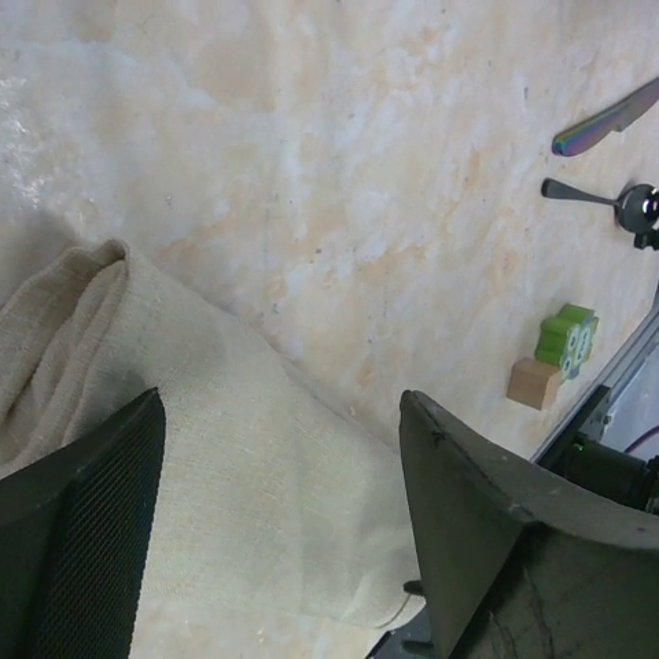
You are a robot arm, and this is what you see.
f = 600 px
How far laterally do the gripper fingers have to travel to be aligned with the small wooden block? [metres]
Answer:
About 0.168 m to the right, I think.
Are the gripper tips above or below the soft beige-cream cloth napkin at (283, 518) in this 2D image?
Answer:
In the 2D image, the gripper tips are above the soft beige-cream cloth napkin at (283, 518).
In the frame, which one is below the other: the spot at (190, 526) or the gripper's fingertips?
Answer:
The spot at (190, 526) appears below the gripper's fingertips in the frame.
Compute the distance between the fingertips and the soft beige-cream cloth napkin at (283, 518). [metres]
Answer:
Close to 0.087 m.
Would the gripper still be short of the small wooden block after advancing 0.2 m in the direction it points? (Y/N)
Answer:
N.
